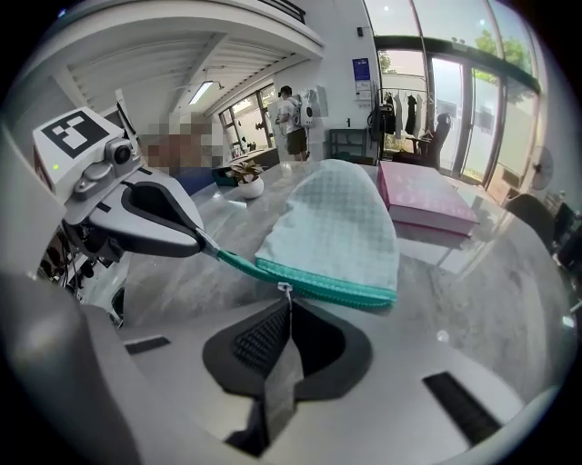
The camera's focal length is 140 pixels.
How far does the pale teal pouch near (336, 227) sit from the spot at (358, 143)?
302.3 cm.
How far does the spot at (309, 177) sit from the spot at (205, 115)?
628.4 cm.
How far does the spot at (387, 138) sit from the spot at (259, 316)?
322.4 cm.
How far does the spot at (351, 114) sit from the spot at (207, 279)?
325.5 cm.
quick q: the pale teal pouch near (336, 227) farther from cam than the spot at (309, 177)?
No.
Report the depth value at the spot at (351, 114).
208.7 cm.
Where along the depth axis is the spot at (207, 279), counting from the camera?
16.4 cm.
How far into the scene is the spot at (259, 316), counting from the camera?
7.1 cm.
